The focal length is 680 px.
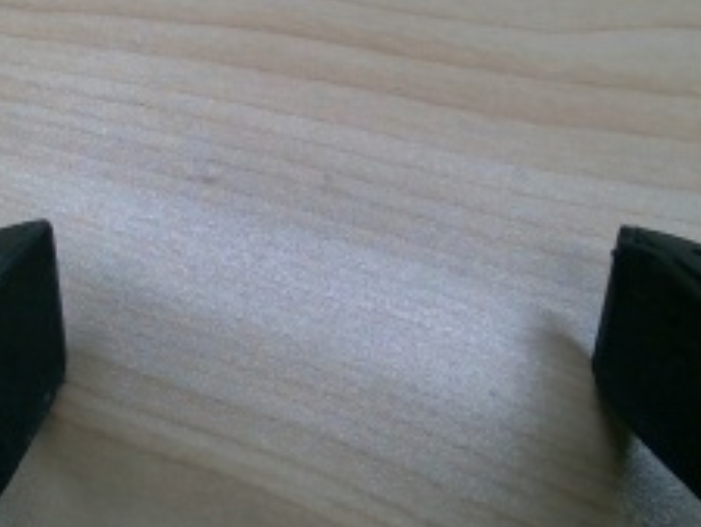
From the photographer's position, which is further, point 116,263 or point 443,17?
point 443,17

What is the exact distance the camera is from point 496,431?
101 mm

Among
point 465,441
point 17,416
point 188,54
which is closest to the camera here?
point 17,416

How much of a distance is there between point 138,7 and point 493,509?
109 mm

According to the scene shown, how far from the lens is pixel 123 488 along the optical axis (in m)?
0.092

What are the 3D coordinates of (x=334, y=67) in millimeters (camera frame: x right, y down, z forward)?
(-3, -37, 127)

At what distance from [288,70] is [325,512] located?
0.255 feet

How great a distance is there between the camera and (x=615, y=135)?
12.6 centimetres

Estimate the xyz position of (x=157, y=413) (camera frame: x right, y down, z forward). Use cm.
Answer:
(-2.8, 2.2, 9.7)

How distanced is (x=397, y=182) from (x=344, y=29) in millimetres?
36

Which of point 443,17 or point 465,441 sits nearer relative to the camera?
point 465,441

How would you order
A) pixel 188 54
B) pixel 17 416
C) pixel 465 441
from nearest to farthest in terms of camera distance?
1. pixel 17 416
2. pixel 465 441
3. pixel 188 54

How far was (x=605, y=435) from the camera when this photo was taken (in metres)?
0.103

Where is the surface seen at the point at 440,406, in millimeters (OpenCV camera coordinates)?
(13, 21, 102)

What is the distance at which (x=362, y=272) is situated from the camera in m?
0.110

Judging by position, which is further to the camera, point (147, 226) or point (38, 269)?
point (147, 226)

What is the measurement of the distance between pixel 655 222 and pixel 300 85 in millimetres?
66

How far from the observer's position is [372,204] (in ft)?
0.378

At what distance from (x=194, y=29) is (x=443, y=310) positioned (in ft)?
0.235

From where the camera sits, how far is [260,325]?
104mm

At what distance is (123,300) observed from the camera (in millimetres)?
104

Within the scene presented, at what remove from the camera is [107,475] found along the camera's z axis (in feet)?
0.304

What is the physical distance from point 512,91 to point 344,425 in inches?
2.74
